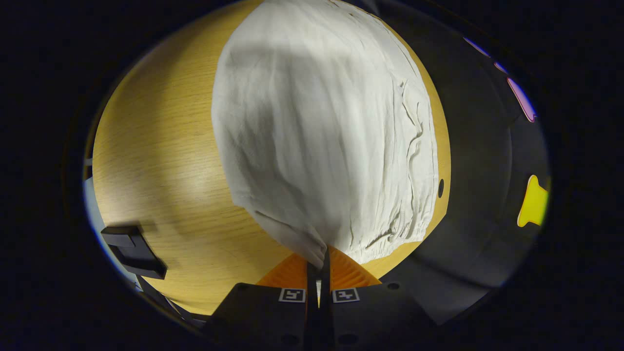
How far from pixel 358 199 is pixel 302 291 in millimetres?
124

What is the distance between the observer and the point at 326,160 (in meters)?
0.144

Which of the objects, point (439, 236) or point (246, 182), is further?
point (439, 236)

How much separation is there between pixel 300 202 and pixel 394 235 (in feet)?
0.507

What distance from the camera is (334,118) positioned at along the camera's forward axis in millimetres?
143

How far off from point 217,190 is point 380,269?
0.919 ft

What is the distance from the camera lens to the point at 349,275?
8.2 centimetres

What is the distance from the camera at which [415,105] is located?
0.714ft

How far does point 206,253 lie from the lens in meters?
0.098

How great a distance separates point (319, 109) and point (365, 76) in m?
0.101

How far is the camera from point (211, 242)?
10.1 centimetres

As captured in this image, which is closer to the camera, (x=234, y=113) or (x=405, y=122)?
(x=234, y=113)

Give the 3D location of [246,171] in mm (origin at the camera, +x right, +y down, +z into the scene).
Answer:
(-52, -7, 113)

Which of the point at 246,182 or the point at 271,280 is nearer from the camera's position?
the point at 271,280

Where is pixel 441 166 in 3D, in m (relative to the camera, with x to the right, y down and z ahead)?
(0.336, -0.037, 0.307)

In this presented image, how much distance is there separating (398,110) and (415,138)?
0.220ft

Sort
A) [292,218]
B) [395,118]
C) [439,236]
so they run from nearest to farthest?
[292,218]
[395,118]
[439,236]

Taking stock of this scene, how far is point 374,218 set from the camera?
0.174m

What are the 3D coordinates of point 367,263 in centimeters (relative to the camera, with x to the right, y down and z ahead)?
(8.2, 14.3, 19.3)

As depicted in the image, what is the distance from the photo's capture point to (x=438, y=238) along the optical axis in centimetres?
39.1

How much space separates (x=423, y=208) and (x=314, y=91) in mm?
274

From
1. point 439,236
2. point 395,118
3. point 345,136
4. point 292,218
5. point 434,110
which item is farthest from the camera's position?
point 439,236

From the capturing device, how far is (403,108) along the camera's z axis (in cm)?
19.5
